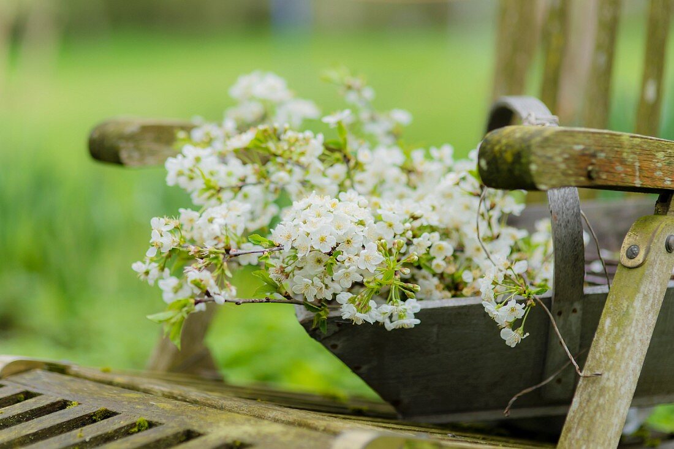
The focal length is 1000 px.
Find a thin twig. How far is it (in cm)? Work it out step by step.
Pixel: (250, 301)
Endpoints: (194, 301), (303, 303)
Size in pixels = sqrt((303 - 194)**2 + (303 - 301)**2) = 109 px
True size ~ 9.7 cm
Depth = focal length * true size / size in pixels = 1000 * 9.7 / 109 = 89.0 cm
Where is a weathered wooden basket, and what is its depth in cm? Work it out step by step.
Pixel: (483, 359)
Endpoints: (359, 375), (672, 310)
Size in pixels = sqrt((672 - 359)**2 + (375 - 310)**2) = 320 px
True size ~ 30.9 cm
Depth = focal length * true size / size in pixels = 1000 * 30.9 / 320 = 96.6 cm
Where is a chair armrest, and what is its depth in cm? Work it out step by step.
Pixel: (136, 141)
Endpoints: (89, 145), (194, 126)
Size in pixels = sqrt((194 - 89)**2 + (145 - 126)**2) = 107 px
True size ~ 13.0 cm
Depth = focal length * true size / size in pixels = 1000 * 13.0 / 107 = 121.5 cm
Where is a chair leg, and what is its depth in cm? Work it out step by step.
Pixel: (189, 350)
Endpoints: (166, 371), (216, 306)
Size in pixels = sqrt((216 - 166)**2 + (371 - 306)**2) = 82 px
True size ~ 11.0 cm
Depth = focal length * true size / size in pixels = 1000 * 11.0 / 82 = 134.1 cm
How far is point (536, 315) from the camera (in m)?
0.934
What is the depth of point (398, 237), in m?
0.929
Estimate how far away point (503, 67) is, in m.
1.504
